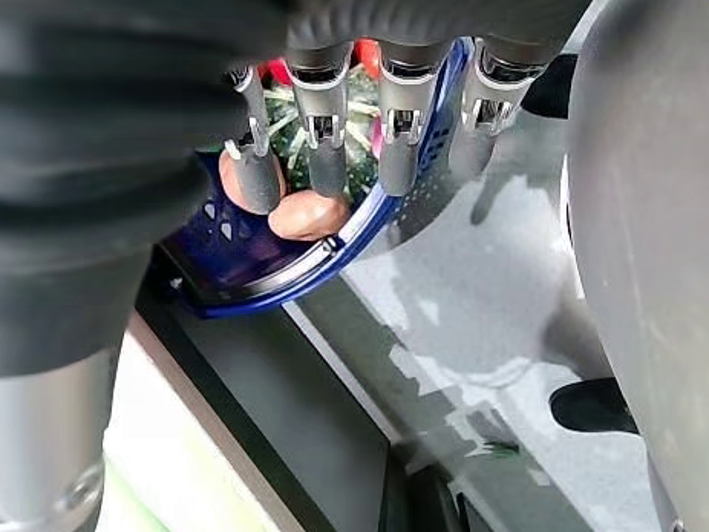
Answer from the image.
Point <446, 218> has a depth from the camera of 0.744 metres.
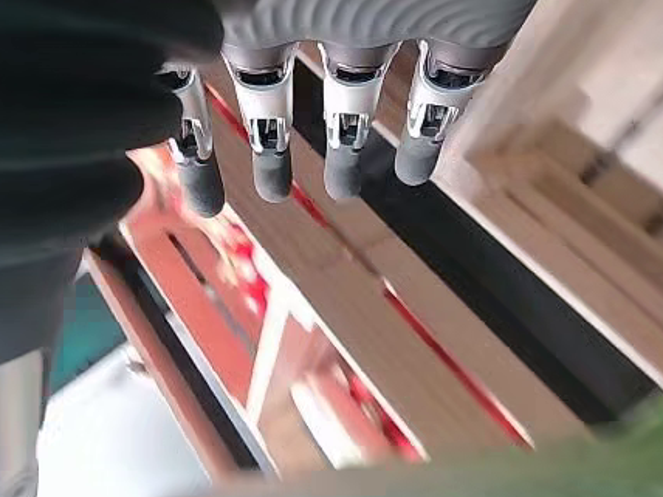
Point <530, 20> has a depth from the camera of 0.415 metres.
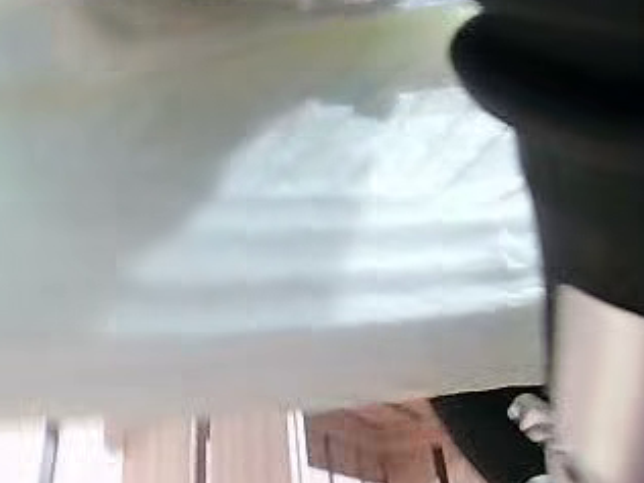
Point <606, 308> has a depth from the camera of 0.075 metres.
